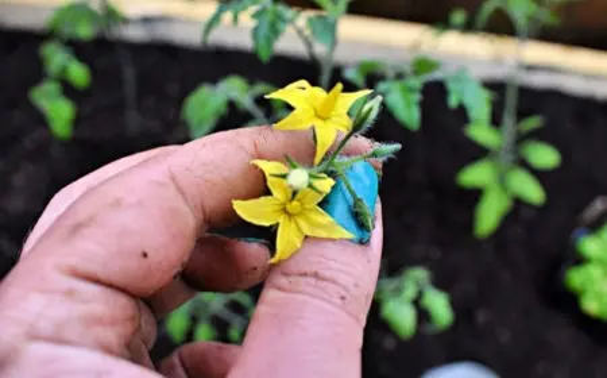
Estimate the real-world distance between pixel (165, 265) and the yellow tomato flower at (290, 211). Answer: 26 mm
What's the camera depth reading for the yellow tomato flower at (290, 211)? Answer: 244 mm
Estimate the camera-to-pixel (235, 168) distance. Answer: 247 mm
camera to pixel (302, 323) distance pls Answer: 232 mm
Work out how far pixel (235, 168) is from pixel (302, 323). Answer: 34 mm
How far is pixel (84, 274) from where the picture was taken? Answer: 231 mm
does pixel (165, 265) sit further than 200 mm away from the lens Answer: yes
